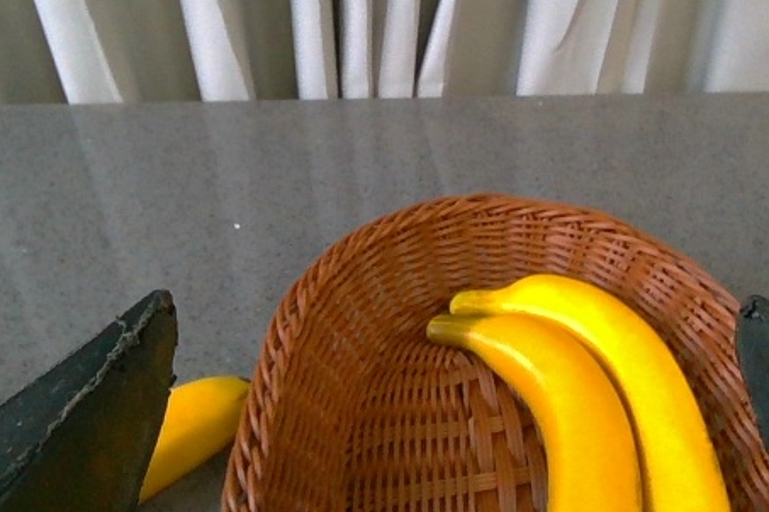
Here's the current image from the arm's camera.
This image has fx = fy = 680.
### sideways and vertical correction to aim the gripper at the wicker basket at (x=384, y=446)? Measure in inches. Answer in a sentence.
For the TCP to aim directly at the wicker basket at (x=384, y=446), the required in-plane correction is 0.7 inches left and 8.7 inches down.

### Is the banana at (x=594, y=489) leftwards compared to the claw?
No.

### find the forward offset of the wicker basket at (x=384, y=446) from the fingertips along the tool axis
Measure in inches. Answer in a sentence.
Along the gripper's pointing direction, the wicker basket at (x=384, y=446) lies ahead of the fingertips by 5.7 inches.

